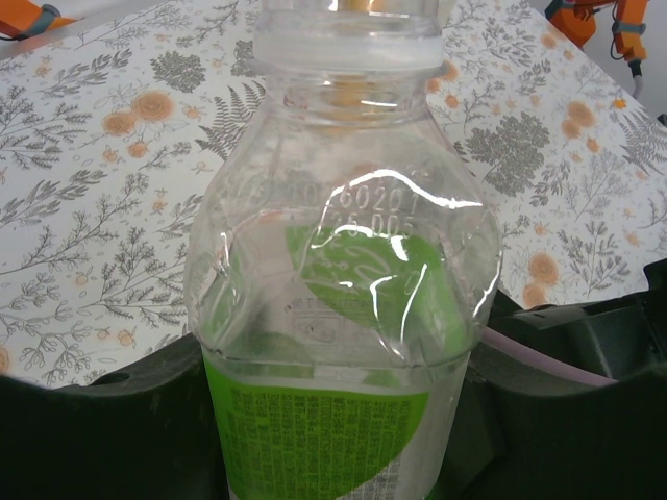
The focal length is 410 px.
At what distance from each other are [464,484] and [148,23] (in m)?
0.573

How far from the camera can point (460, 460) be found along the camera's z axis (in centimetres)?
8.0

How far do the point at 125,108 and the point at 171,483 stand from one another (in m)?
0.461

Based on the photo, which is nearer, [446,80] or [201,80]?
[201,80]

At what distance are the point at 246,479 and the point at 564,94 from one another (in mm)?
704

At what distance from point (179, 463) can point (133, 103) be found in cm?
46.2

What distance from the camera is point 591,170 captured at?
56.3 centimetres

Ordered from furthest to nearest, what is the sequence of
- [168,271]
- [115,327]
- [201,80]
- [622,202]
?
[622,202], [201,80], [168,271], [115,327]

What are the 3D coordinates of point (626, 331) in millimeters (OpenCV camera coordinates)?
(134, 37, 183)

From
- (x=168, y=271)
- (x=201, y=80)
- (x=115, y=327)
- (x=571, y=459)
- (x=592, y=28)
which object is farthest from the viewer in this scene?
(x=592, y=28)

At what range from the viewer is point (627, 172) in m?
0.579

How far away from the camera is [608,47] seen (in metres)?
0.693

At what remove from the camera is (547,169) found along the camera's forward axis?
0.545 m

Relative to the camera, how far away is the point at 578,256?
503mm

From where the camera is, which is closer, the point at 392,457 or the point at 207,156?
the point at 392,457

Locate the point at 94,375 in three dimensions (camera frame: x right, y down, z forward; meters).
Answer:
(-0.199, 0.105, 0.342)

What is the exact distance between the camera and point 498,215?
0.498 m

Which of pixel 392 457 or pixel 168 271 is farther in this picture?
pixel 168 271

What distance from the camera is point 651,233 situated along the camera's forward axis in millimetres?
545

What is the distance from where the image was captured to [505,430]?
64mm

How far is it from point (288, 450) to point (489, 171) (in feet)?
1.682

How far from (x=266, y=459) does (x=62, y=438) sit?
42 millimetres

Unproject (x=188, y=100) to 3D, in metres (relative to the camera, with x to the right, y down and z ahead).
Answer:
(-0.160, -0.170, 0.460)
